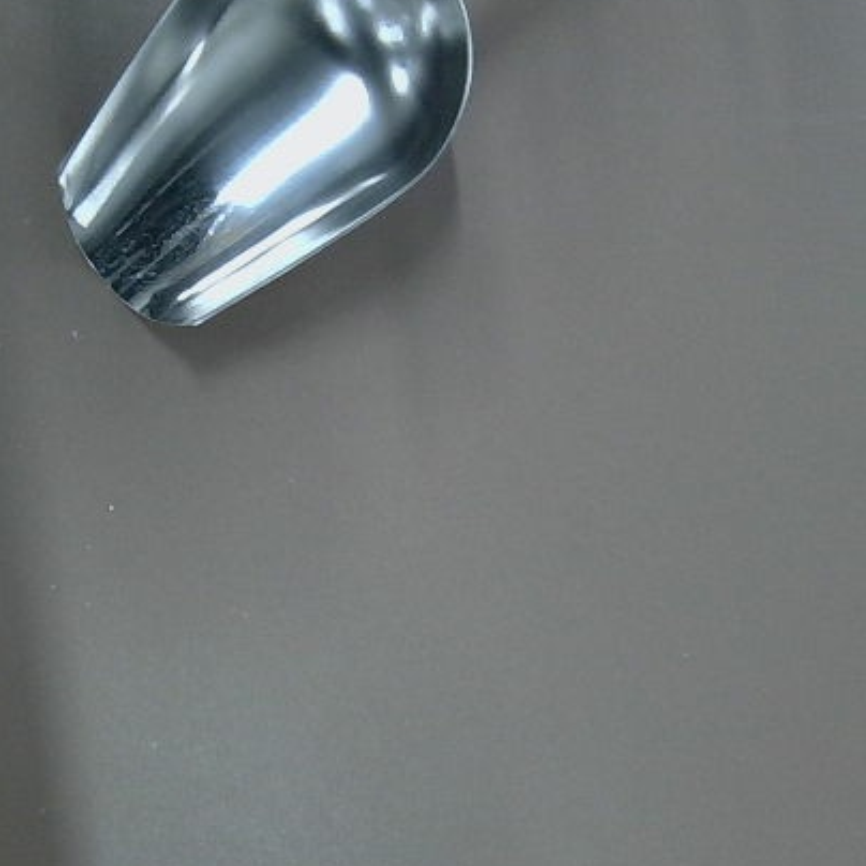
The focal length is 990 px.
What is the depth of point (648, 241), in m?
0.359
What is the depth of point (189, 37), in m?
0.322
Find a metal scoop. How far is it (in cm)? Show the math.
Position in the image: (296, 88)
Opposite edges: (159, 21), (397, 197)
Apparent size = sqrt((397 - 159)^2 + (197 - 21)^2) = 296 px
Actual size: about 9.6 cm
Distance from the camera = focal length * actual size / apparent size = 990 * 9.6 / 296 = 32.1 cm
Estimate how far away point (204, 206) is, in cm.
33.1
